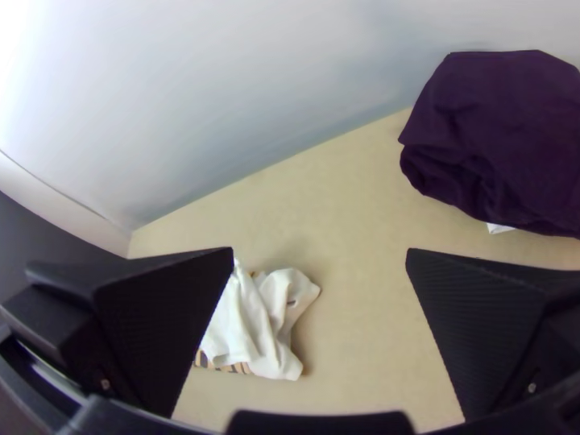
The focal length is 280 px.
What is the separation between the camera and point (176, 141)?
26.48 inches

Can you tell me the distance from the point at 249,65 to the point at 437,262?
20.80 inches

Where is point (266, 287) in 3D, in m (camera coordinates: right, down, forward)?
(-0.036, 0.104, 0.400)

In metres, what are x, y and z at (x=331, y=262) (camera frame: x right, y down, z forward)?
(0.061, 0.068, 0.410)

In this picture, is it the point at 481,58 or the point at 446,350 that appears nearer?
the point at 446,350

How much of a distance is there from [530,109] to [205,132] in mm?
662

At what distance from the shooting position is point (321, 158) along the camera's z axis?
1.646ft

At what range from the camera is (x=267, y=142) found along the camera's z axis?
0.68 m

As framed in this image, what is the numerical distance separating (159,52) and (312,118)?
37.7 cm

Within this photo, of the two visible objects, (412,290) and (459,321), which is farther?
(412,290)

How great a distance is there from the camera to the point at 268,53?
1.508 ft

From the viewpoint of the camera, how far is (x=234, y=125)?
62.9cm

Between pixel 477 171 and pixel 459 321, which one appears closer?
pixel 459 321

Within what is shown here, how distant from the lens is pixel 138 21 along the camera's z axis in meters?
0.37

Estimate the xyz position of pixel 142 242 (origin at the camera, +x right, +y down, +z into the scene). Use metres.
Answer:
(-0.474, 0.093, 0.802)

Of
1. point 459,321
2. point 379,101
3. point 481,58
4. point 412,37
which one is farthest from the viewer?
point 379,101

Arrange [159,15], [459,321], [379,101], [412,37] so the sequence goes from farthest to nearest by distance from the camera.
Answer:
1. [379,101]
2. [412,37]
3. [159,15]
4. [459,321]

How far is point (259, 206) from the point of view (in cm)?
54.6

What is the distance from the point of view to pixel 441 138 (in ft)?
0.85

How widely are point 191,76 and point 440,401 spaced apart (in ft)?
2.28

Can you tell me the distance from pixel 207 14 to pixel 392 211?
45.9 centimetres

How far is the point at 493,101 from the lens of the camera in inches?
8.47

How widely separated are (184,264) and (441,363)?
0.33m
